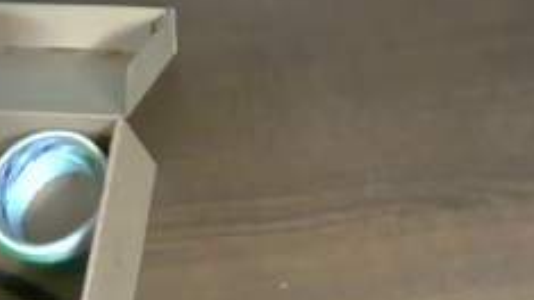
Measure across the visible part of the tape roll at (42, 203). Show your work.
Physical size ~ 9.2 cm
Edge pixels: (29, 259), (55, 130)
Size in the image = sqrt((55 - 29)**2 + (259 - 130)**2) = 132 px
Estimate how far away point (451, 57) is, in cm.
63.7
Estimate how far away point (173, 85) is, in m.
0.64
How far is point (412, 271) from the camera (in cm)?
55.3
